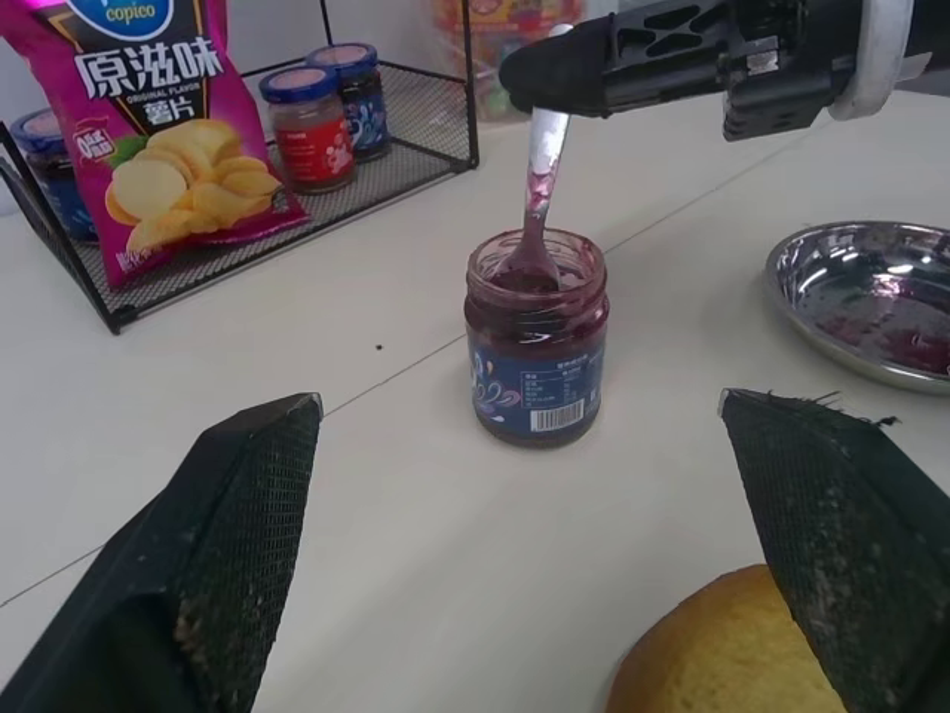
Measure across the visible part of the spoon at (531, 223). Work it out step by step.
Physical size ≈ 7.0 cm
Opposite edges: (527, 288), (539, 108)
Apparent size = √((539 - 527)² + (288 - 108)²) = 180 px
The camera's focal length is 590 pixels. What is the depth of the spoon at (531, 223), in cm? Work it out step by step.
Depth = focal length · physical size / apparent size = 590 · 7.0 / 180 = 22.9 cm
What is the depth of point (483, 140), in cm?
54.4
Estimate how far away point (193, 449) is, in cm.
7.2
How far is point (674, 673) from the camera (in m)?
0.167
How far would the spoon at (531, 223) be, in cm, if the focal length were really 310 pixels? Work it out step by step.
Depth = focal length · physical size / apparent size = 310 · 7.0 / 180 = 12.1 cm
